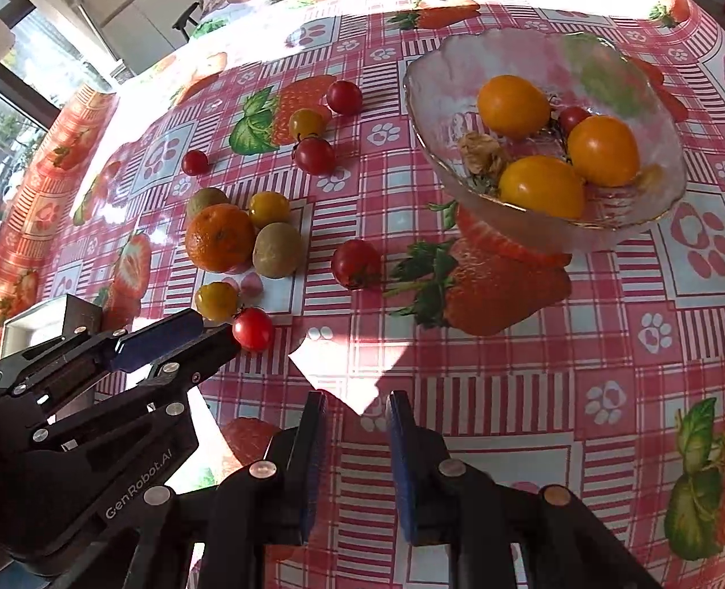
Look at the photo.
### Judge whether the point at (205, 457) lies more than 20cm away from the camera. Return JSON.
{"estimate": false}

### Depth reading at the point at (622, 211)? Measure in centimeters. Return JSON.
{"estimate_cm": 12.9}

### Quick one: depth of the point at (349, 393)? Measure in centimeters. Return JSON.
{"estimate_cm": 14.8}

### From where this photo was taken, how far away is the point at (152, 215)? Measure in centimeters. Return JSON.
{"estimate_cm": 23.7}

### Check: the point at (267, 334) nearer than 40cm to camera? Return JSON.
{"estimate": true}

